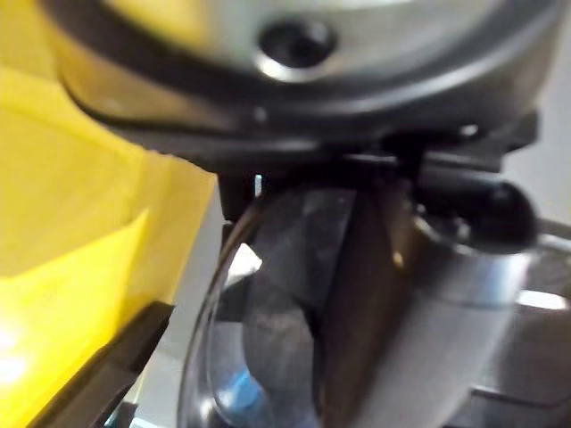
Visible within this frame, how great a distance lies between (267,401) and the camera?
0.091 meters

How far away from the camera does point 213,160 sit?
70 mm

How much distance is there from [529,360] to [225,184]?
0.127 m

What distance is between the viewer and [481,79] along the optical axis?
0.144 ft

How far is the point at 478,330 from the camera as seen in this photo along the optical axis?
0.047 m

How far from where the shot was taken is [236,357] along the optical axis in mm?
88

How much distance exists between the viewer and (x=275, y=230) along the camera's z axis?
0.079 m

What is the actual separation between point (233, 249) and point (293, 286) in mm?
22

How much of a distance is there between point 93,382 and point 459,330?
0.365 m

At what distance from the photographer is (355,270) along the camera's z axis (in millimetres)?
64

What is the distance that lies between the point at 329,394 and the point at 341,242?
40 millimetres

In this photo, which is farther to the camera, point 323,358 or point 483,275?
point 323,358

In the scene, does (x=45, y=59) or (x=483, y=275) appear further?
(x=45, y=59)

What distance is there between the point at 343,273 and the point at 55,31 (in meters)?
0.076

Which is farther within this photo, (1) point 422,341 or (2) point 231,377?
(2) point 231,377

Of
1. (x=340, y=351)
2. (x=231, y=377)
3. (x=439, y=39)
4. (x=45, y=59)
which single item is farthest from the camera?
(x=45, y=59)

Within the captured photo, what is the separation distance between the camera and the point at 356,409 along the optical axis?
0.200ft

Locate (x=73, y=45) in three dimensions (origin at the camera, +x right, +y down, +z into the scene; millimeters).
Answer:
(-39, -32, 46)

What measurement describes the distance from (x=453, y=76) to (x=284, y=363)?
0.286 ft

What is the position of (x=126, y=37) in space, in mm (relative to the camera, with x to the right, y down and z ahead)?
(-29, -32, 45)

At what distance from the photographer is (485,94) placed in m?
0.045

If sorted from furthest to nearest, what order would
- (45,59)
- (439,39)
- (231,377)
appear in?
(45,59) → (231,377) → (439,39)

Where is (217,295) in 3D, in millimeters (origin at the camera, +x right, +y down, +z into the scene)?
(-25, 20, 82)
